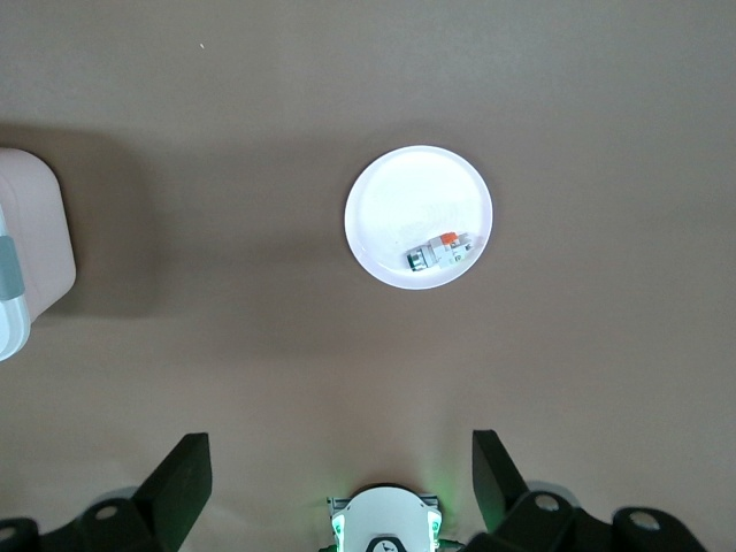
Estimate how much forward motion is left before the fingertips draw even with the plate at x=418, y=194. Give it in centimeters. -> 41.1 centimeters.
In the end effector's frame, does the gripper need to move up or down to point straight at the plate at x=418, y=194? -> It's up.
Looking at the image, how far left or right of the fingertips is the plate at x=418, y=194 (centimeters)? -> Probably 7.4 centimeters to the right.
